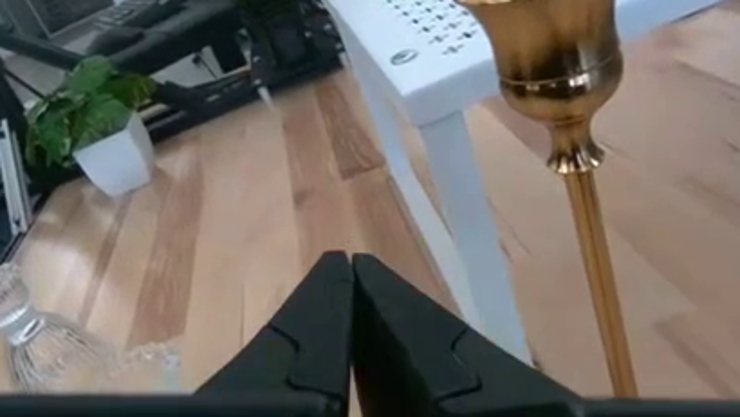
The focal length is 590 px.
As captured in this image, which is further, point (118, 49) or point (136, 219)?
point (118, 49)

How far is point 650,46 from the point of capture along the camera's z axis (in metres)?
0.498

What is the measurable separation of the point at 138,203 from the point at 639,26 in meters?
0.526

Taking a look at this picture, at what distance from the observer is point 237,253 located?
1.460 ft

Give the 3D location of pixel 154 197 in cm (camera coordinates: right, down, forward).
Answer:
(-22.7, -1.1, 59.5)

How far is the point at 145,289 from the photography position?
1.470ft

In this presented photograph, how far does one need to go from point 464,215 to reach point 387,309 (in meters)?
0.134

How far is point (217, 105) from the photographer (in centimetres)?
73.0

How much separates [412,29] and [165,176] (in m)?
0.471

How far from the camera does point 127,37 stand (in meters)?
1.062

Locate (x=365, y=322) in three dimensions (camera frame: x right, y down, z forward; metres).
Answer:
(-0.001, 0.017, 0.088)

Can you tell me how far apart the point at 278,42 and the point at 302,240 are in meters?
0.365

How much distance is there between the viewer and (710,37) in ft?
1.561

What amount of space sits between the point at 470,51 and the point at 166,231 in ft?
1.293

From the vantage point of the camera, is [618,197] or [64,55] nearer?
[618,197]

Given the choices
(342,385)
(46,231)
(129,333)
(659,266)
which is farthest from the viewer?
(46,231)

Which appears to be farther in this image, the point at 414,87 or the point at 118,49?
the point at 118,49

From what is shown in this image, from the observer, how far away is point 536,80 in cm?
12.3

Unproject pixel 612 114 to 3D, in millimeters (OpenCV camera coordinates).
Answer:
(168, -66, 432)

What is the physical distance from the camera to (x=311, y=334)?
2.84 inches

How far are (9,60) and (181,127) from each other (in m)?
0.227

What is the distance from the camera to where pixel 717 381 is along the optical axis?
251 millimetres

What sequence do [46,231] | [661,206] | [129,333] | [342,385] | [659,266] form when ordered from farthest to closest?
[46,231]
[129,333]
[661,206]
[659,266]
[342,385]
